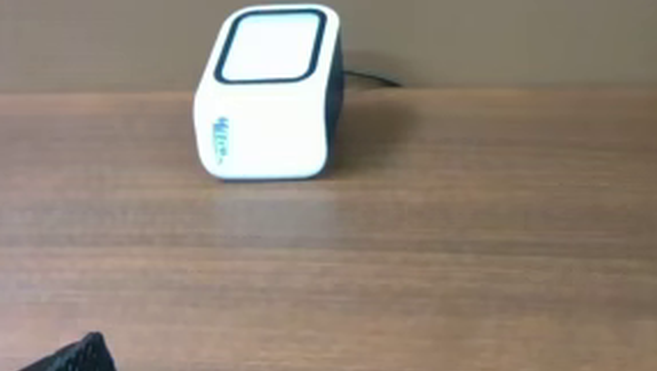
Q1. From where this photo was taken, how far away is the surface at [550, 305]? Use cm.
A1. 37.6cm

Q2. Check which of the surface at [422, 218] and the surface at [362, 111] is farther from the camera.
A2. The surface at [362, 111]

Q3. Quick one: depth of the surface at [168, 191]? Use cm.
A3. 53.6cm

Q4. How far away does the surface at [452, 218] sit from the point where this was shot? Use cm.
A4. 45.7cm

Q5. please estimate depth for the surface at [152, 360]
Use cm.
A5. 39.3cm

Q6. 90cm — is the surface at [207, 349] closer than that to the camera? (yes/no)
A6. Yes

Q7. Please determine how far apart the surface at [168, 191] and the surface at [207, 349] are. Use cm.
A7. 17.0cm

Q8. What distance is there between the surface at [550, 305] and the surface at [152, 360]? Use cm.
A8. 19.8cm

